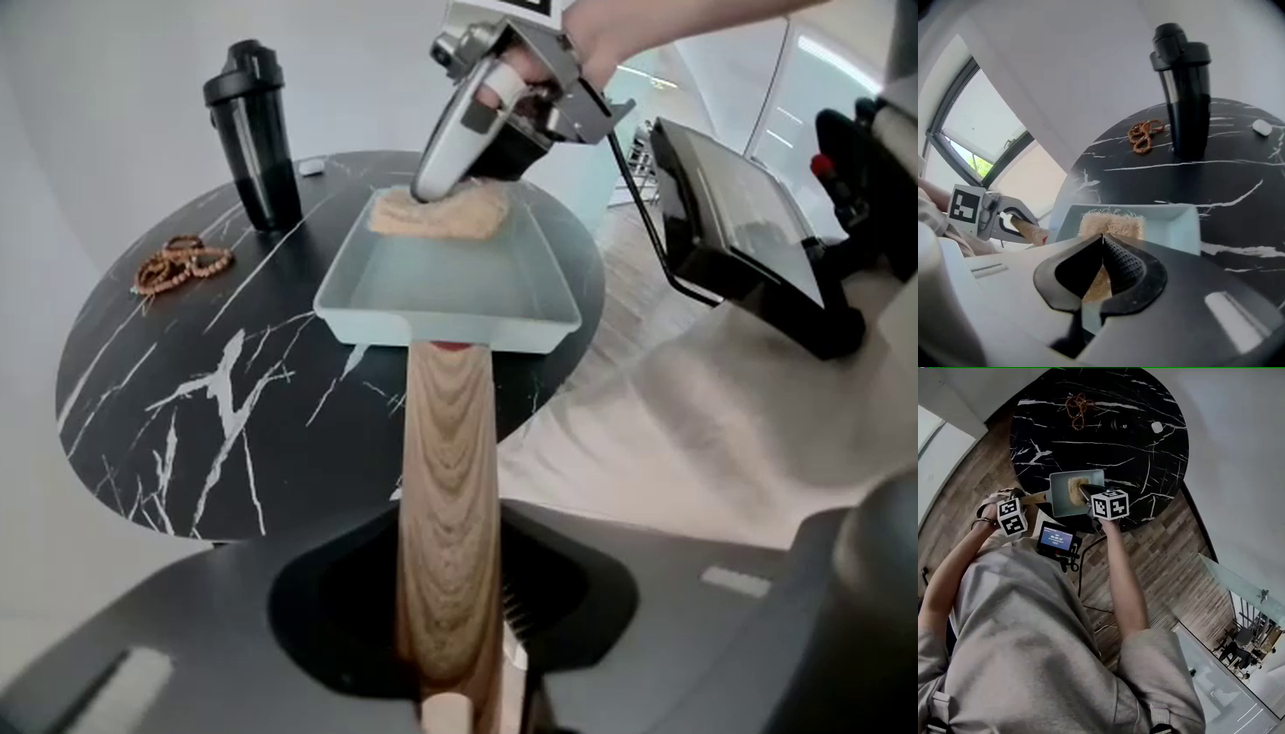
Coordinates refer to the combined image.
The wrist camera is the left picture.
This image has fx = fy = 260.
Is the spot at pixel (x=416, y=205) out past 3 inches from the camera?
Options: Yes | No
Yes
Tell me whether the spot at pixel (x=376, y=500) is closer to the camera than the spot at pixel (x=643, y=279).
Options: Yes | No
Yes
Which is nearest the camera out of the spot at pixel (x=440, y=251) and the spot at pixel (x=291, y=479)?
Options: the spot at pixel (x=291, y=479) | the spot at pixel (x=440, y=251)
the spot at pixel (x=291, y=479)
How far back from the lens is the spot at pixel (x=518, y=141)?
Options: 12 inches | 2 inches | 6 inches | 3 inches
6 inches
Depth of the spot at pixel (x=624, y=321) from the viewer?
Options: 144 inches | 239 inches | 86 inches | 52 inches
52 inches
